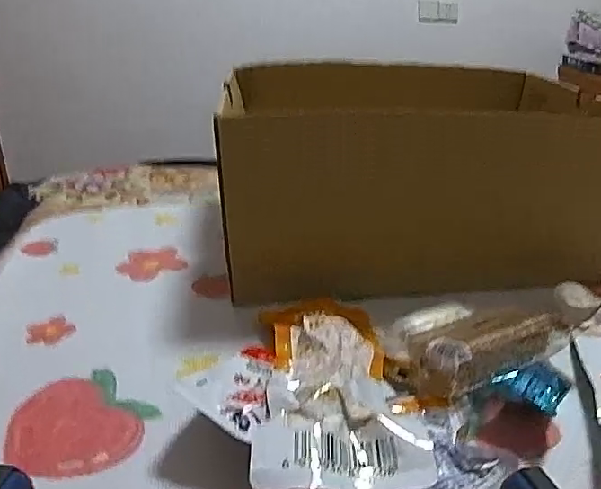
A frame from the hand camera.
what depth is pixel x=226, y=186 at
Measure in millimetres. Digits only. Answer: 314
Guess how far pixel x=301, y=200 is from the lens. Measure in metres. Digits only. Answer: 0.320
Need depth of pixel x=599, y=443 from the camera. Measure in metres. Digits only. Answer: 0.228
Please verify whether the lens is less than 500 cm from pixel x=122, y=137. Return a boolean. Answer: True
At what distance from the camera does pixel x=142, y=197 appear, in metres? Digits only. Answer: 1.294
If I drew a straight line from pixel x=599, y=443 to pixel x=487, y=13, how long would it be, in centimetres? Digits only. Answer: 227.0
